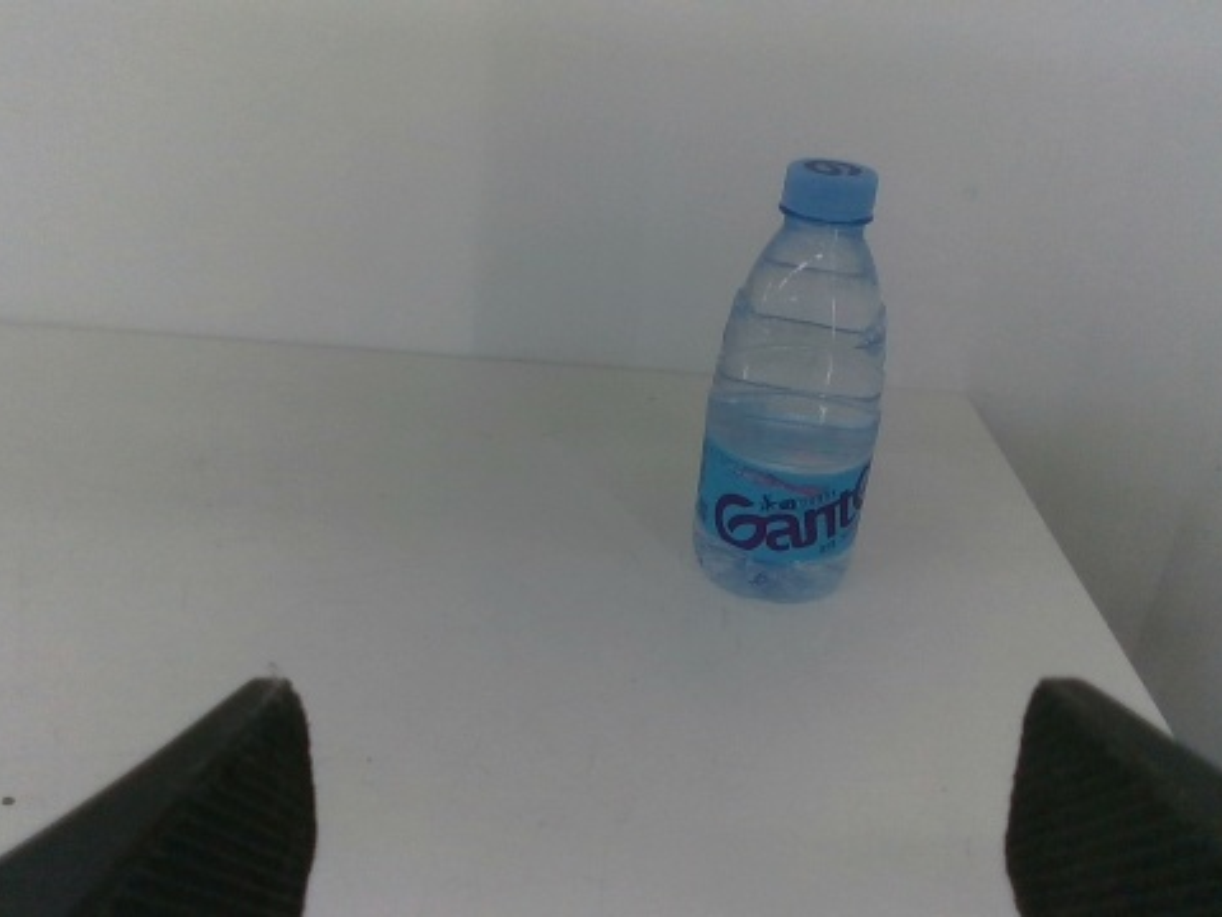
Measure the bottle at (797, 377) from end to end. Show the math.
Physical span ~ 16.3 cm
Edges: (768, 600), (826, 160)
Span in pixels = sqrt((826 - 768)**2 + (600 - 160)**2) = 444 px
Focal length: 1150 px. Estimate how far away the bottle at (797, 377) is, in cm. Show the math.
Depth = focal length * physical span / span in pixels = 1150 * 16.3 / 444 = 42.2 cm
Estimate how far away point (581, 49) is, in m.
0.554
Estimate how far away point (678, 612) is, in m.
0.438
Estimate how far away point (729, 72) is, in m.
0.558
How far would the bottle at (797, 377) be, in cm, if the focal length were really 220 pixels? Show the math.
Depth = focal length * physical span / span in pixels = 220 * 16.3 / 444 = 8.1 cm
